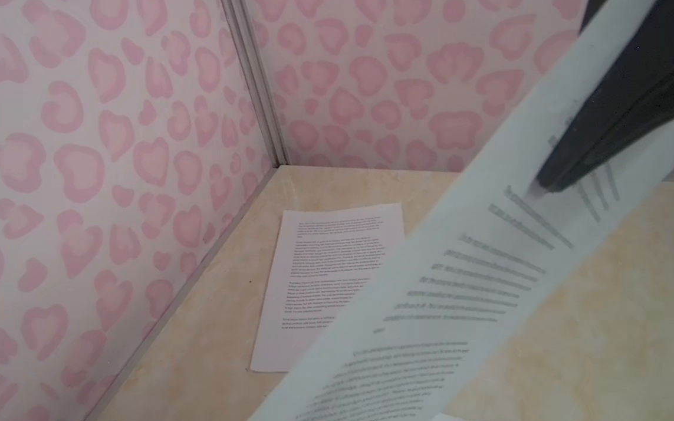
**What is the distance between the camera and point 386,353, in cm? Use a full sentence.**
Relative to the camera, point 386,353 sits at a depth of 14.0 centimeters.

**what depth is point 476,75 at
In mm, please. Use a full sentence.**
The camera sees point 476,75 at a depth of 698 millimeters.

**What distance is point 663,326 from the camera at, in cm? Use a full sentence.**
The range from the camera to point 663,326 is 47.1 centimeters.

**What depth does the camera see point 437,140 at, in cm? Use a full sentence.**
Seen from the camera, point 437,140 lies at a depth of 78.9 centimeters.

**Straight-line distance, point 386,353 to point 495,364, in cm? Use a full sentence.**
A straight line from point 386,353 to point 495,364 would be 37.9 centimeters long.

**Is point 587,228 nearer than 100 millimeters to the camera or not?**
nope

